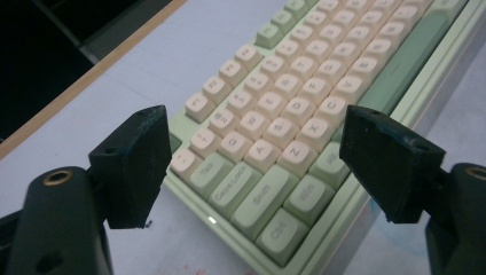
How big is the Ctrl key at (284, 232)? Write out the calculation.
Physical size ≈ 2.1 cm
Opposite edges: (269, 254), (295, 218)
Apparent size = √((295 − 269)² + (254 − 218)²) = 44 px
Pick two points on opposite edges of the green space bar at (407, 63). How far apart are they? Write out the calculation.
Physical size ≈ 1.8 cm
Opposite edges: (394, 54), (418, 71)
Apparent size = √((418 − 394)² + (71 − 54)²) = 29 px
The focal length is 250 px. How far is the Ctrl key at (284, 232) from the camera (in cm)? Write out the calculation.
Distance = focal length × physical size ÷ apparent size = 250 × 2.1 ÷ 44 = 11.9 cm
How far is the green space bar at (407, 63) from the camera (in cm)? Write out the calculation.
Distance = focal length × physical size ÷ apparent size = 250 × 1.8 ÷ 29 = 15.5 cm
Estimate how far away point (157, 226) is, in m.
0.176
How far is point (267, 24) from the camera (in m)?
0.207
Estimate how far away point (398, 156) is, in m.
0.074
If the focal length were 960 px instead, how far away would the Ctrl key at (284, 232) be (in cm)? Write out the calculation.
Distance = focal length × physical size ÷ apparent size = 960 × 2.1 ÷ 44 = 45.8 cm
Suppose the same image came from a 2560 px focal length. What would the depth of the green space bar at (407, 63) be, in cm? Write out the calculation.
Distance = focal length × physical size ÷ apparent size = 2560 × 1.8 ÷ 29 = 158.9 cm
